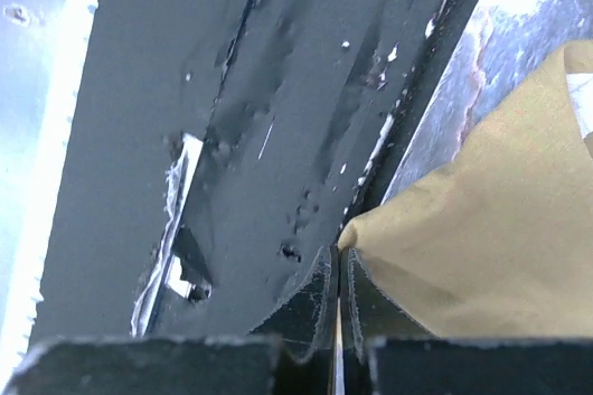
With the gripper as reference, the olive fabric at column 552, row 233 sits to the right.
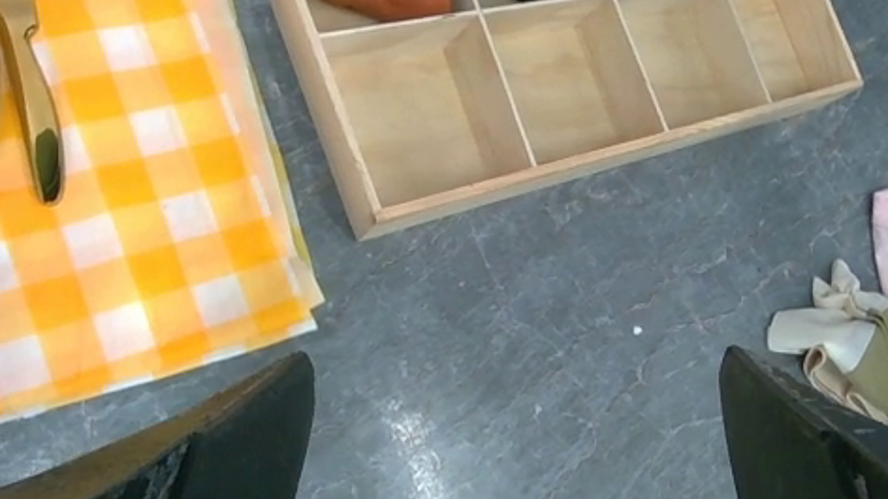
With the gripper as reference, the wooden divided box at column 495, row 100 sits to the left.
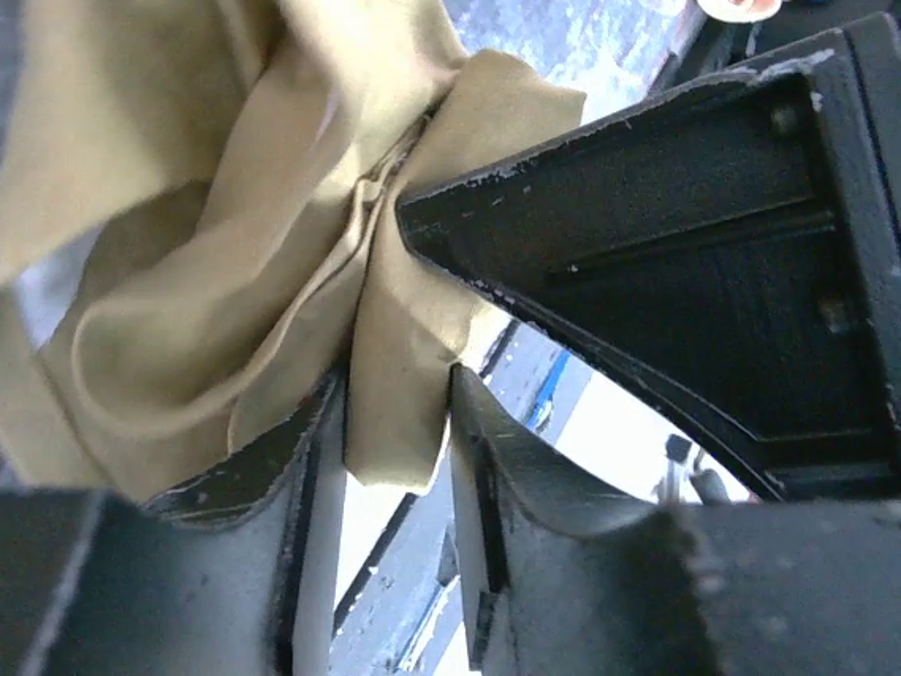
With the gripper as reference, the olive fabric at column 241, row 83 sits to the left.
